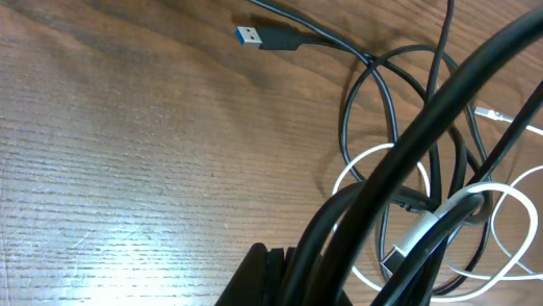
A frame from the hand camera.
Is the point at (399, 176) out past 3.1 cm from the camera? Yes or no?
yes
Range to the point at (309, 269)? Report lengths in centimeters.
Somewhere near 7.7 cm.
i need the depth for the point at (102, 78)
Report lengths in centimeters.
That's 18.0 cm.
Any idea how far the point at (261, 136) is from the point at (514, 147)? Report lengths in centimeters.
Looks like 28.5 cm.
